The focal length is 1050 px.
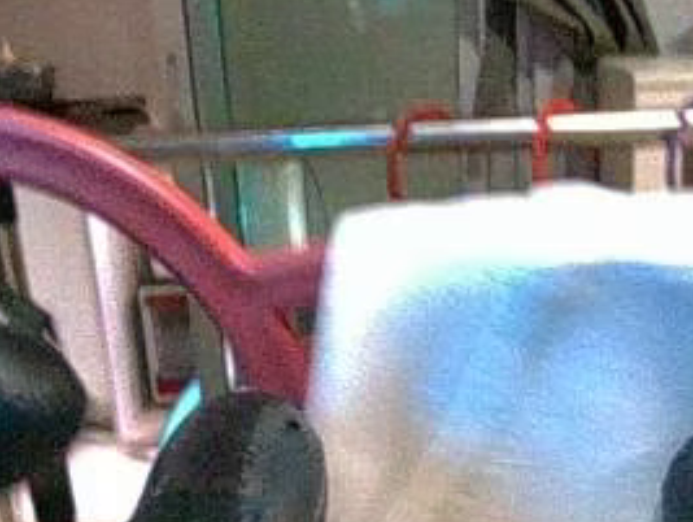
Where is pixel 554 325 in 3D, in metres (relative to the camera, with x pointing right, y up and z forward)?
(0.020, -0.006, 0.102)

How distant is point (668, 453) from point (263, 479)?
0.04 metres

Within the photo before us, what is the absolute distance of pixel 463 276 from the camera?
10.4cm

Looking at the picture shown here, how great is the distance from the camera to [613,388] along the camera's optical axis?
102mm

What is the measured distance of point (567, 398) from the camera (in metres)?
0.10

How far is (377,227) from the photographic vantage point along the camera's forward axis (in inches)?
4.46

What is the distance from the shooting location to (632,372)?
0.10 meters

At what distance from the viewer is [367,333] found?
0.348 ft

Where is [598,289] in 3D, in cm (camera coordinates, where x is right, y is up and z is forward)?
(2.4, -0.3, 9.9)

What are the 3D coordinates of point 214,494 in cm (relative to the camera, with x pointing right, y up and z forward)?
(-0.9, -1.7, 7.5)

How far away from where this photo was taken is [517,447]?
103 millimetres

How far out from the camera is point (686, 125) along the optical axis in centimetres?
58.9

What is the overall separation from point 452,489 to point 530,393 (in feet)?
0.04

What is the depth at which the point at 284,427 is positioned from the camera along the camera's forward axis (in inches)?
3.54
